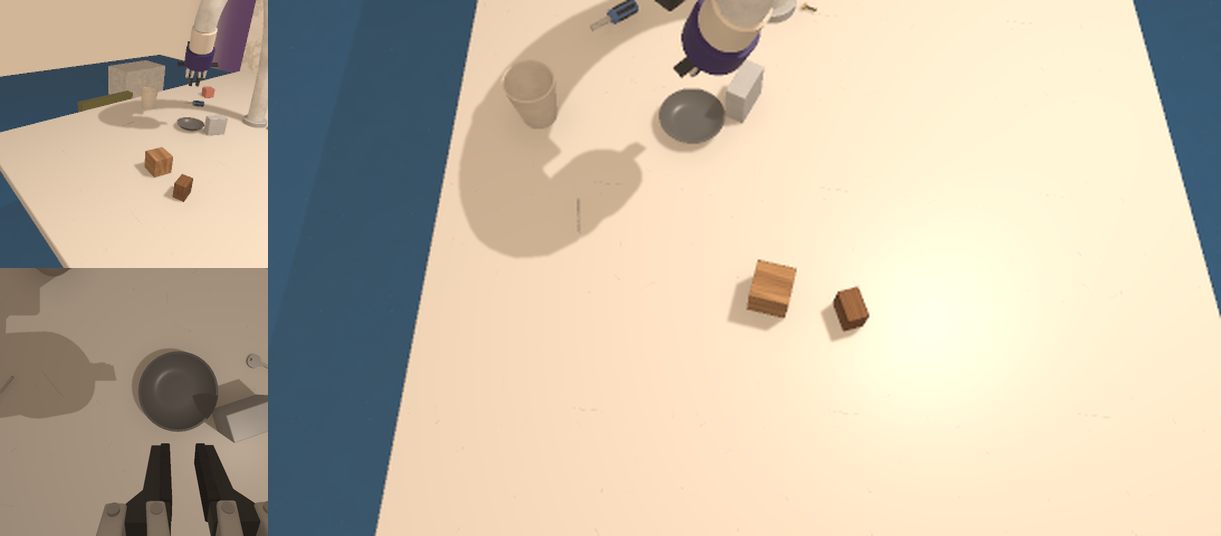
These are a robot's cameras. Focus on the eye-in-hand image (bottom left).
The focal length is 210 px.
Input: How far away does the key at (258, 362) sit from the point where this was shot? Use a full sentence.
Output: The camera is separated from the key at (258, 362) by 26.0 centimetres.
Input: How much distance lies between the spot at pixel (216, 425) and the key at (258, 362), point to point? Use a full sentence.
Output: The 3D distance between the spot at pixel (216, 425) and the key at (258, 362) comes to 10.5 centimetres.
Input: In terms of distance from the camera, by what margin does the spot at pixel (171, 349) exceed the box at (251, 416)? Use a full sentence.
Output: From the camera, the spot at pixel (171, 349) is more distant than the box at (251, 416) by 6.9 centimetres.
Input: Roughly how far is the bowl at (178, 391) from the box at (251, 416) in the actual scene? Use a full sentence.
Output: The real-world distance between the bowl at (178, 391) and the box at (251, 416) is approximately 9.9 centimetres.
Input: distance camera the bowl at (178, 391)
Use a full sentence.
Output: In camera coordinates, the bowl at (178, 391) has a depth of 27.4 centimetres.
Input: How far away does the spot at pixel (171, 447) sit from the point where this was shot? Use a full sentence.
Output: From the viewpoint of this photo, the spot at pixel (171, 447) is 28.4 centimetres away.
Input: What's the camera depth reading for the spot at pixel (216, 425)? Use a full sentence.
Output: The distance between the camera and the spot at pixel (216, 425) comes out to 26.9 centimetres.
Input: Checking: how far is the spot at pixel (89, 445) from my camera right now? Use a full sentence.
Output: Relative to the camera, the spot at pixel (89, 445) sits at a depth of 29.6 centimetres.
